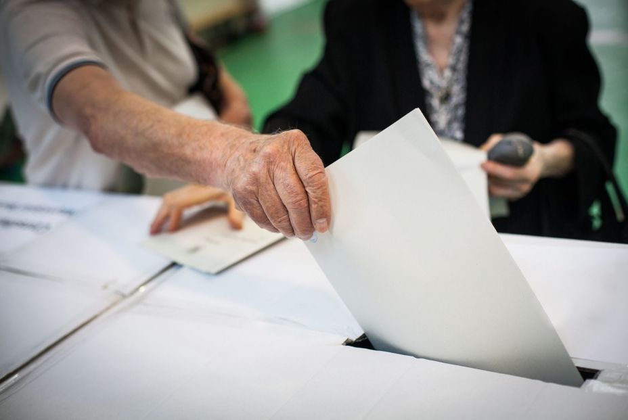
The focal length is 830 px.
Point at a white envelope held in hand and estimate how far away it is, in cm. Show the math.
Location: (430, 262)
Edges: (344, 156), (562, 383)
Size in the image = √((562 − 344)² + (383 − 156)²) = 315 px
True size ≈ 30.0 cm
Depth = focal length × true size ÷ size in the image = 830 × 30.0 ÷ 315 = 79.0 cm
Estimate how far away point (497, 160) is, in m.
1.13
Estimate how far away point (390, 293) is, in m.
0.81
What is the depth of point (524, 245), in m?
0.99
